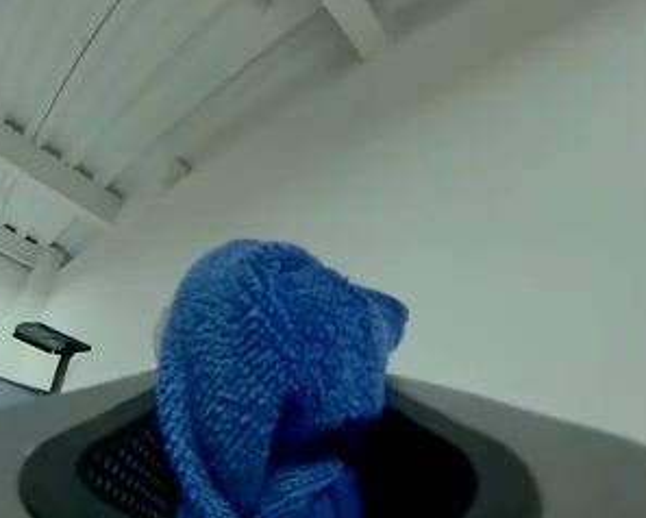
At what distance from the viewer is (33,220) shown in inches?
84.12

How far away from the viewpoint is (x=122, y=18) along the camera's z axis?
899 mm

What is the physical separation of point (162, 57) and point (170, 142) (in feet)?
1.543

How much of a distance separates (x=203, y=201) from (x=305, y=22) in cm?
77.2

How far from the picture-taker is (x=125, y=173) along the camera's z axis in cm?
164.8

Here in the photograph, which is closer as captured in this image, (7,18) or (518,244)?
(518,244)

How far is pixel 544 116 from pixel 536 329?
394mm

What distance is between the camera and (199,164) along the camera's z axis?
1412mm

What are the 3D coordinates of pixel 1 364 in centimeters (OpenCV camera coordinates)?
(-278.1, 104.5, 210.4)

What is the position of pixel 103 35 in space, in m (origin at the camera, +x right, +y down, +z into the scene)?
(-0.856, -0.870, 0.948)

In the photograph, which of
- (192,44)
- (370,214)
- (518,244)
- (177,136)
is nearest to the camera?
(518,244)

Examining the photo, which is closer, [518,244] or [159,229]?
[518,244]

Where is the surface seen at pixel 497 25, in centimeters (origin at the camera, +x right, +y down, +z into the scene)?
(46.9, -58.2, 68.8)

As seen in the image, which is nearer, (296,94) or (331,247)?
(331,247)

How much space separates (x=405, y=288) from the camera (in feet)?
1.930

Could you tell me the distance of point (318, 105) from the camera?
1.000 m

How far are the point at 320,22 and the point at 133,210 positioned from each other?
143.3 centimetres

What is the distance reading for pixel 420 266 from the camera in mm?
586

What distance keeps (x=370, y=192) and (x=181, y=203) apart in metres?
0.937

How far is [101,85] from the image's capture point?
114.8 cm

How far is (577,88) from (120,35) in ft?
4.792

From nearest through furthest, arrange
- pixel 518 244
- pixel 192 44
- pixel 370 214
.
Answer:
pixel 518 244 → pixel 370 214 → pixel 192 44

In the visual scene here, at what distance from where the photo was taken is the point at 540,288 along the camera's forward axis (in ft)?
1.482
